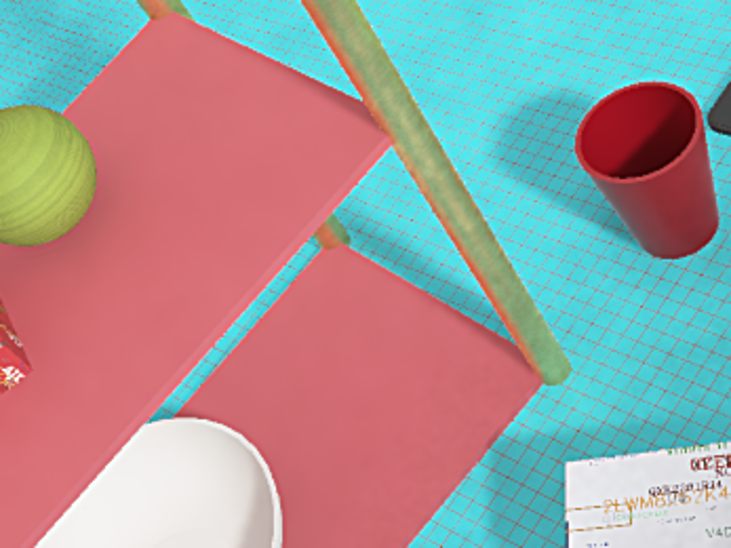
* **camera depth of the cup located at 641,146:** 83.4 cm.
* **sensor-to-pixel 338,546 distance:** 81.1 cm.
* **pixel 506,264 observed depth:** 74.3 cm.
